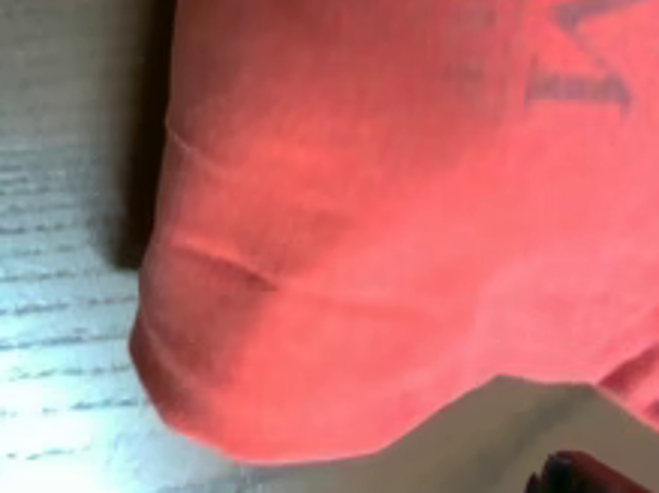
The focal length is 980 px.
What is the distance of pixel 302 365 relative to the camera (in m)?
0.169

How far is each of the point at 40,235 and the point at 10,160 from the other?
0.70 inches

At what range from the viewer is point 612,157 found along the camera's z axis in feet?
0.571

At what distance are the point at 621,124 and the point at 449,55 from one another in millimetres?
37

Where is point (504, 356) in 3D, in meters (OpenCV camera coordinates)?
(0.032, 0.021, 0.201)

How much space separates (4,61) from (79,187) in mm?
31

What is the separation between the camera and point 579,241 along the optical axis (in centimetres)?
18.4

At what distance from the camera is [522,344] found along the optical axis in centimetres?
20.2

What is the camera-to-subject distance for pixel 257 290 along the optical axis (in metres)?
0.162

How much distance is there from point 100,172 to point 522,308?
0.281 ft

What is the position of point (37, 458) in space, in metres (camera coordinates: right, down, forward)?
(-0.065, 0.047, 0.214)

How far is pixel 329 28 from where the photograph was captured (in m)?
0.147

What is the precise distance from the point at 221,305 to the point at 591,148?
0.066m

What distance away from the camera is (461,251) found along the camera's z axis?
16.9cm

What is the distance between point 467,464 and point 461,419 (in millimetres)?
14

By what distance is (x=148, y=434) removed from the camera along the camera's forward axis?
0.224 meters

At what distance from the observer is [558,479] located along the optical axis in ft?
0.322

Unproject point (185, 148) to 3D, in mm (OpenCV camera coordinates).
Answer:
(-24, -16, 160)
